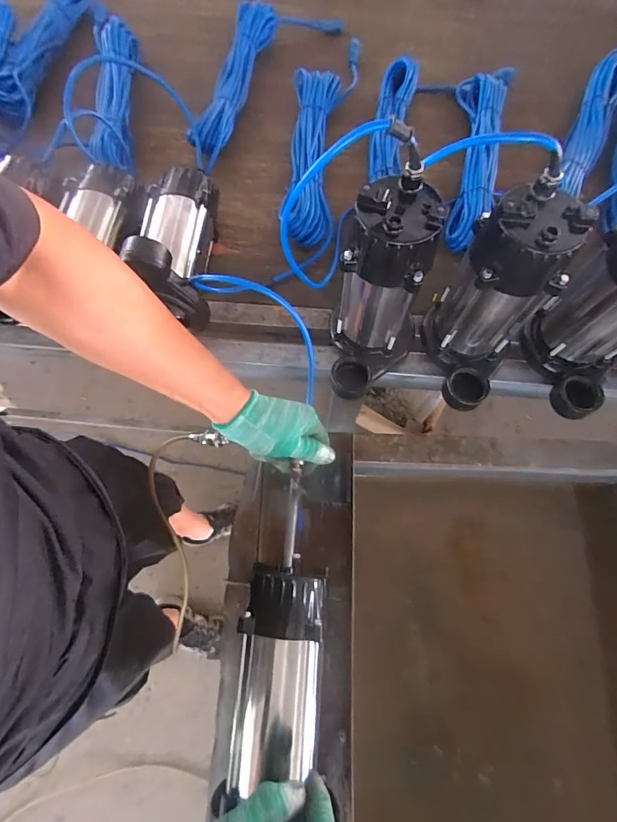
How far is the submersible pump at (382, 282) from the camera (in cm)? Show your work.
Endpoints: (407, 167), (343, 399)
True size: about 28.7 cm
Size in pixels = sqrt((407 - 343)^2 + (399 - 167)^2) = 241 px
Focal length: about 400 px
Depth = focal length * true size / size in pixels = 400 * 28.7 / 241 = 47.6 cm
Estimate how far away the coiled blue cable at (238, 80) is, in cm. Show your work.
Endpoints: (342, 23), (204, 168)
True size: about 36.2 cm
Size in pixels = sqrt((342 - 204)^2 + (168 - 23)^2) = 200 px
Depth = focal length * true size / size in pixels = 400 * 36.2 / 200 = 72.4 cm
